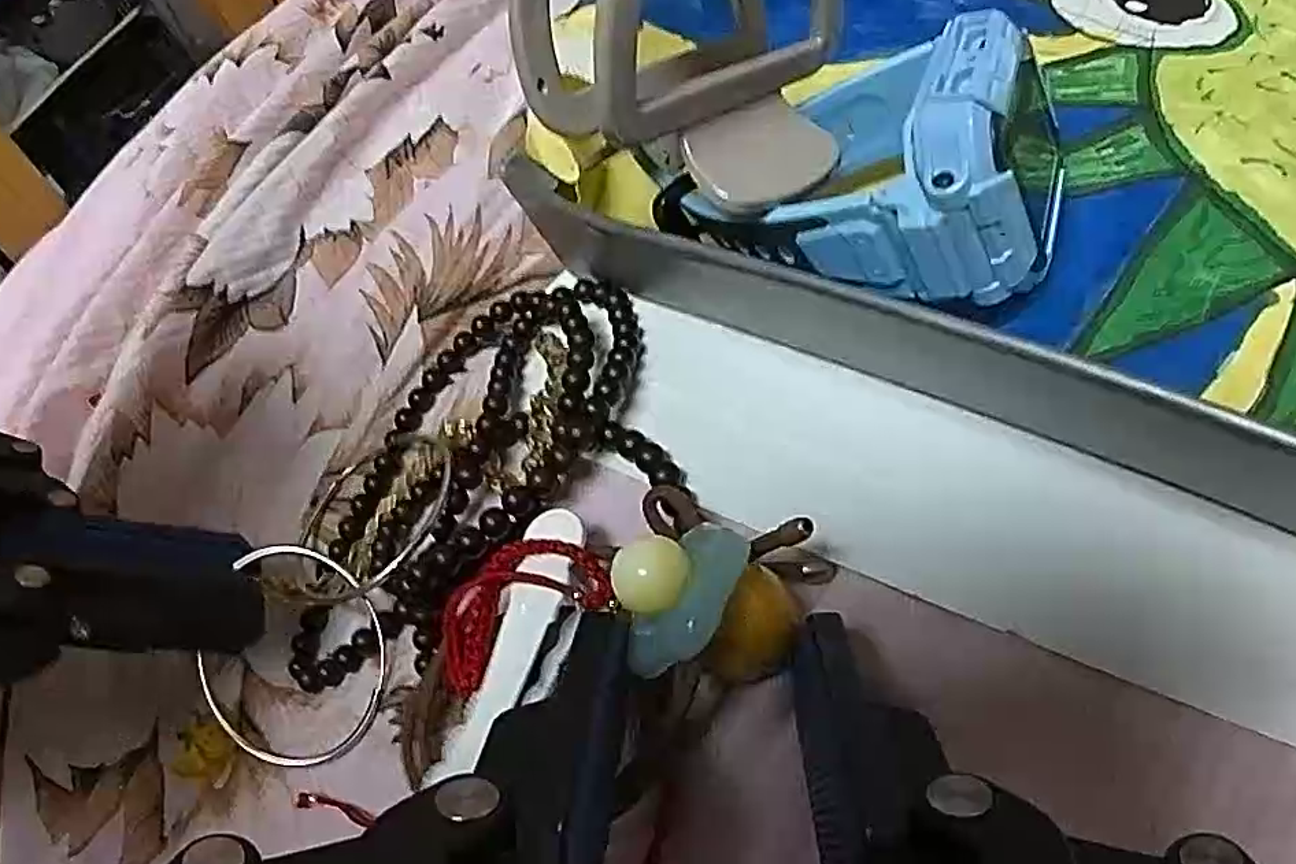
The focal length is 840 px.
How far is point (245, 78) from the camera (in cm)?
33.9
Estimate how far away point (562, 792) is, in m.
0.081
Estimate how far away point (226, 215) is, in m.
0.265
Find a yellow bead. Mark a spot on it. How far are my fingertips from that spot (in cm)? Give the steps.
Where the fingertips would meet: at (714, 657), depth ≈ 12.9 cm
Yellow bead: at (748, 646), depth ≈ 12.1 cm
Ahead = object depth − fingertip depth = 12.1 − 12.9 = -0.8 cm
Right of the fingertips ≈ 0.5 cm
Down from the fingertips ≈ -0.4 cm
Total distance = √(ahead² + right² + down²) = √((-0.8)² + 0.5² + (-0.4)²) = 1.0 cm
